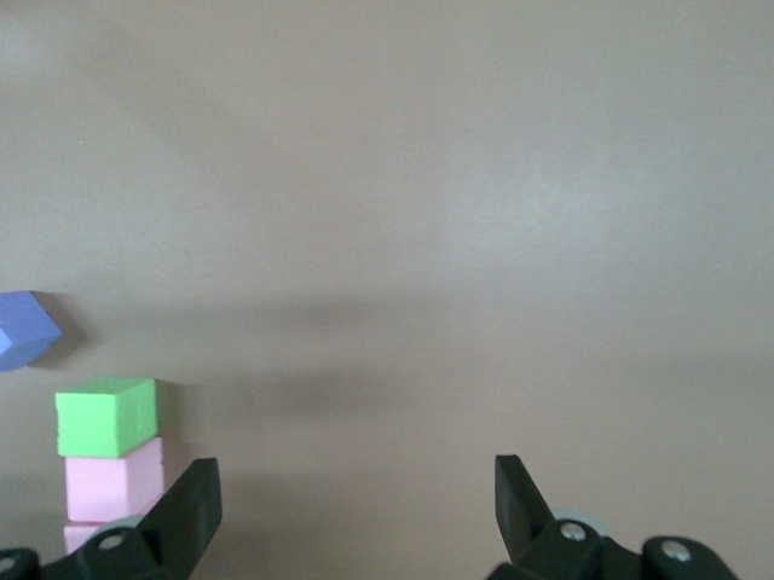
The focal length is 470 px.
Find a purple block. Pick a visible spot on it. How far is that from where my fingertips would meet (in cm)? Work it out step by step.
Where the fingertips would meet: pixel (359, 462), depth ~ 16.4 cm
Purple block: pixel (24, 330), depth ~ 45.0 cm
Forward = object depth - fingertip depth = 45.0 - 16.4 = 28.6 cm
Right of the fingertips ~ -34.4 cm
Down from the fingertips ~ -2.2 cm
Total distance = sqrt(forward**2 + right**2 + down**2) = sqrt(28.6**2 + (-34.4)**2 + (-2.2)**2) = 44.8 cm
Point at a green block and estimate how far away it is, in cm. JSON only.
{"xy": [107, 417], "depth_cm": 42.3}
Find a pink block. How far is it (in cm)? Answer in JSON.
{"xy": [113, 485], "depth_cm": 42.8}
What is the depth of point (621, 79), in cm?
42.2
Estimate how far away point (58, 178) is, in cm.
47.8
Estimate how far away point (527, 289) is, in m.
0.445
